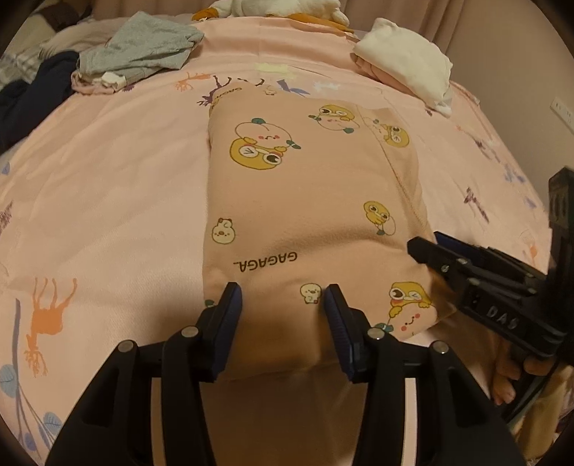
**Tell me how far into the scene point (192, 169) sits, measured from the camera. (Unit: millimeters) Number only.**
161

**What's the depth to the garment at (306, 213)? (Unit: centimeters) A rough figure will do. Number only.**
13

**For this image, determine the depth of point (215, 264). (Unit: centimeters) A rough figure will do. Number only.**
12

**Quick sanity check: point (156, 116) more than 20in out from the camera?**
no

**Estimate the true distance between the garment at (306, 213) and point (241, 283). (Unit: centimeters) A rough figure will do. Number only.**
5

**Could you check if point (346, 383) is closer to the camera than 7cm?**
no

